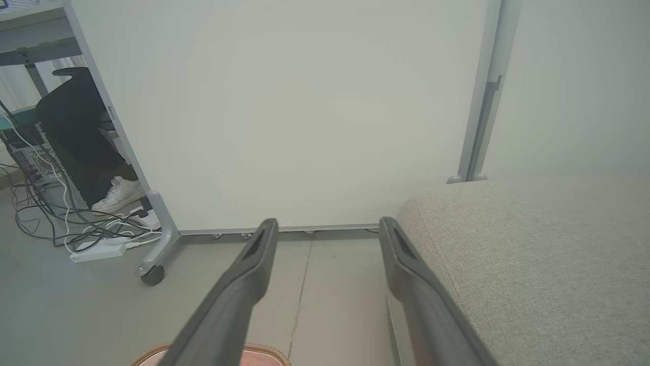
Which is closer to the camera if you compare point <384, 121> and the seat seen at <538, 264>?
the seat seen at <538, 264>
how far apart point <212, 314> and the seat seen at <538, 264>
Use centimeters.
33.8 cm
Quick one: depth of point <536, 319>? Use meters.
0.223 m
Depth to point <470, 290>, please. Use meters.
0.275 m
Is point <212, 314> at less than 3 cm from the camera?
no
